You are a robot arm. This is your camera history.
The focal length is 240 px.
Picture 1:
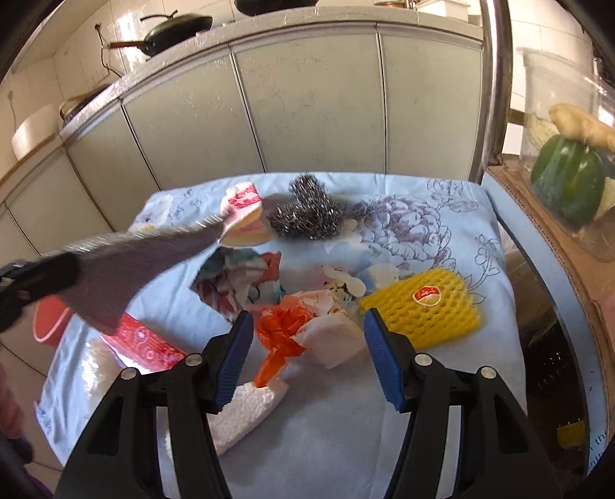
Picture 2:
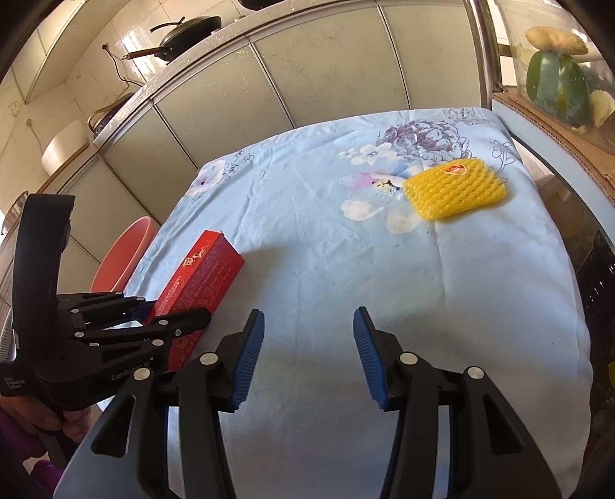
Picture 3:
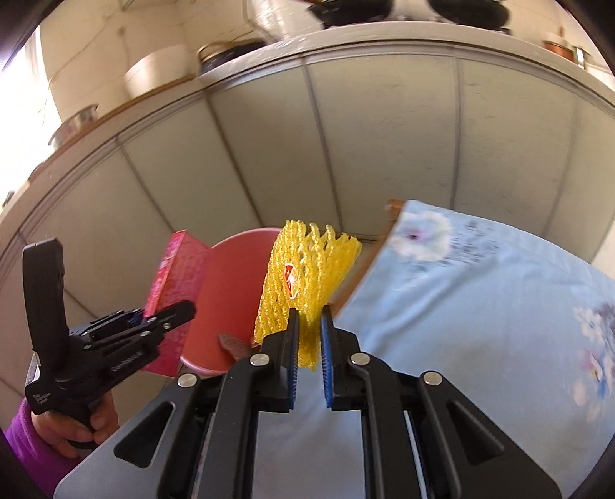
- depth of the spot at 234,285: 38.7 centimeters
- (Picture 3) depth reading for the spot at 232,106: 65.8 centimeters
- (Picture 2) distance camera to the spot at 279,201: 25.3 centimeters
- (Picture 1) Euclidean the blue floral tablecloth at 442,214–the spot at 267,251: 17.6 centimeters
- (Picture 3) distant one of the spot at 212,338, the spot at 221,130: The spot at 221,130
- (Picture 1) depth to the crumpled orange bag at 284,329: 12.6 centimeters
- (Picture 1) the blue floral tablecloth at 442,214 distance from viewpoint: 20.6 centimeters
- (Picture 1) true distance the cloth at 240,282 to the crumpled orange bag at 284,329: 4.8 centimeters
